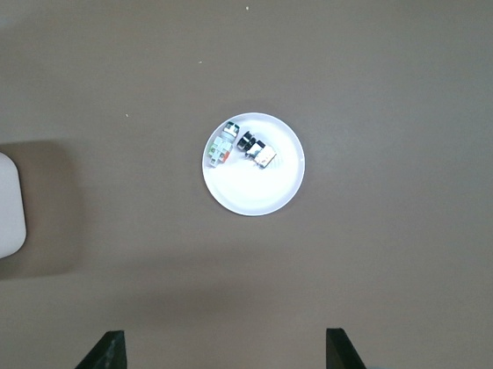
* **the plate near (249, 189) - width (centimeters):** 18.4
